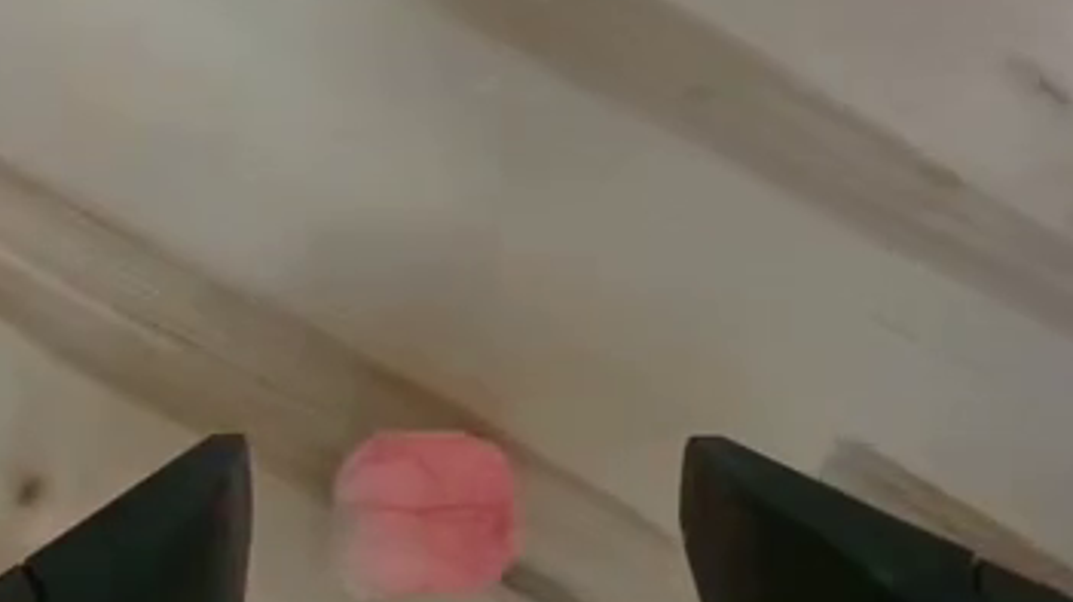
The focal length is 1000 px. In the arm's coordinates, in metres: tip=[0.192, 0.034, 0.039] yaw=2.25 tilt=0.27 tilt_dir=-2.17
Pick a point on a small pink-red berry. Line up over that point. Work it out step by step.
Small pink-red berry: at (426, 511)
Going straight down, the gripper lands at: (490, 389)
Gap right in the picture: about -0.010 m
Gap up in the picture: about -0.017 m
Picture right, in the arm's axes = (cos(yaw), sin(yaw)) = (cos(2.25), sin(2.25)) = (-0.628, 0.778)
Picture up, in the arm's axes = (-sin(yaw), cos(yaw)) = (-0.778, -0.628)
Move = gap right * picture right + gap up * picture up = -0.010 * (-0.628, 0.778) + (-0.017) * (-0.778, -0.628) = (0.020, 0.003) m
Target = tip + move = (0.192, 0.034) + (0.020, 0.003) = (0.212, 0.037) m
Length of the move = sqrt(0.020^2 + 0.003^2) = 0.02022 m
Already lined up (within 0.02 m)? 0.02022 >= 0.02, so no
